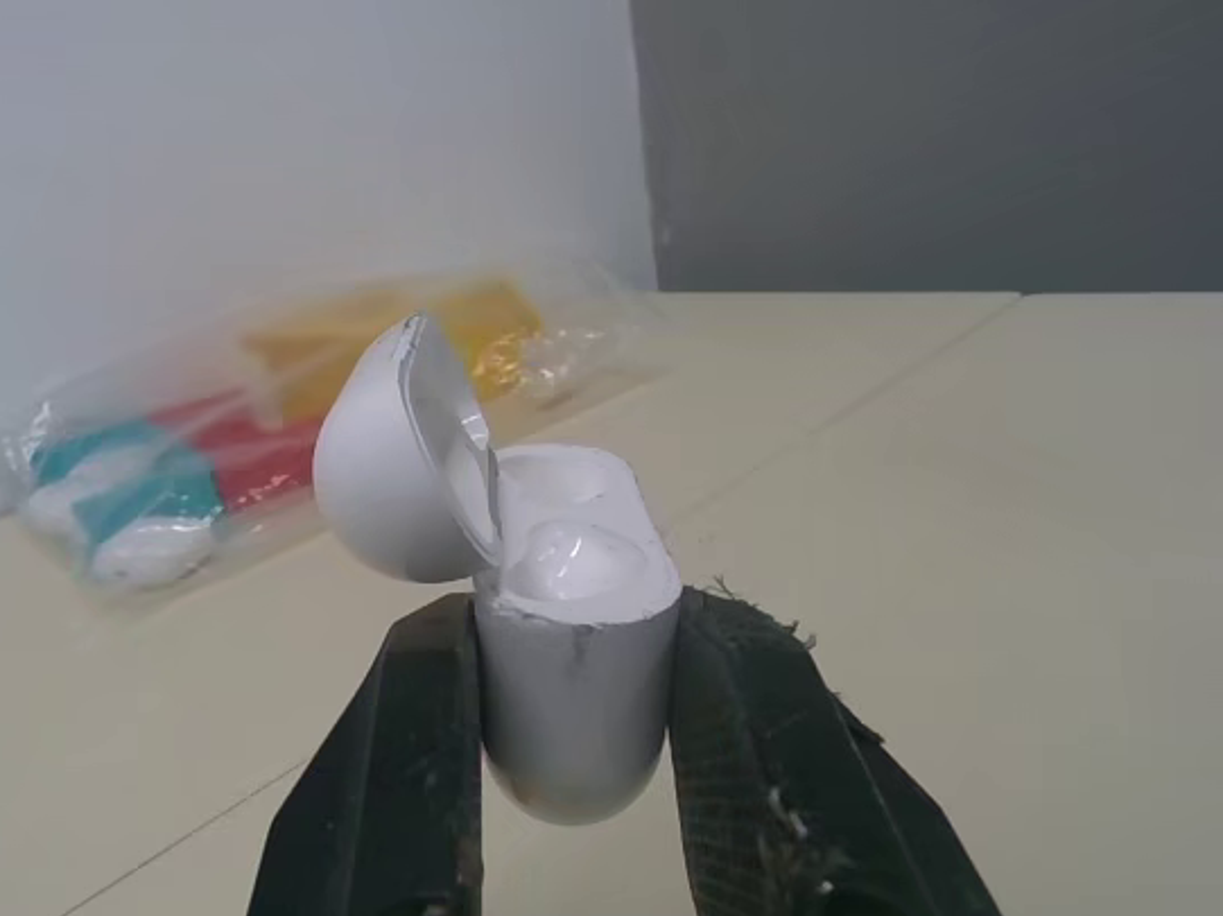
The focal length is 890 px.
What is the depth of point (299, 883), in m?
0.060
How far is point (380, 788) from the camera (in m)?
0.064
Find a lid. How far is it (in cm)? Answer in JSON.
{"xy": [405, 473], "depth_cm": 7.8}
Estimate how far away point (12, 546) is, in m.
0.496
